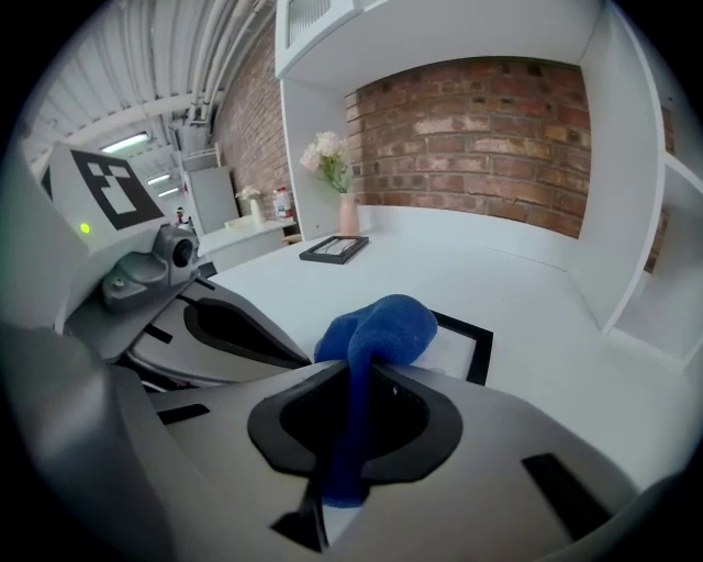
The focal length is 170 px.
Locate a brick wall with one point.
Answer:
(495, 120)

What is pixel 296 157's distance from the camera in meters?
0.377

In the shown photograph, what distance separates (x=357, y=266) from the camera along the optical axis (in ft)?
1.021

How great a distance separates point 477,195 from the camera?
1.246 feet

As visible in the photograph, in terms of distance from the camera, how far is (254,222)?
1313 millimetres

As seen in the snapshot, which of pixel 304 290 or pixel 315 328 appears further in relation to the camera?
pixel 304 290

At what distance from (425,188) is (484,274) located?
0.357m

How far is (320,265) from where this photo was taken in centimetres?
33.0

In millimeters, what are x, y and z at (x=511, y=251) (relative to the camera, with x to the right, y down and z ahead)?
(371, -68, 319)

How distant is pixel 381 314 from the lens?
0.114 meters

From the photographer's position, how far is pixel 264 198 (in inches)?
49.16

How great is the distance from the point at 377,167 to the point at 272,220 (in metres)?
1.116

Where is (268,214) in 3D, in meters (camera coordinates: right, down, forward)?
(-0.804, -0.580, 1.311)

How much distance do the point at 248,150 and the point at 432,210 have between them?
5.635ft

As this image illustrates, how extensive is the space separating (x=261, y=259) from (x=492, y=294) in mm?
493

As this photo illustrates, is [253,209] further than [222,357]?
Yes

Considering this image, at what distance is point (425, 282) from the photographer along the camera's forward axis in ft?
0.799

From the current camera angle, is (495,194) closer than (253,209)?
Yes
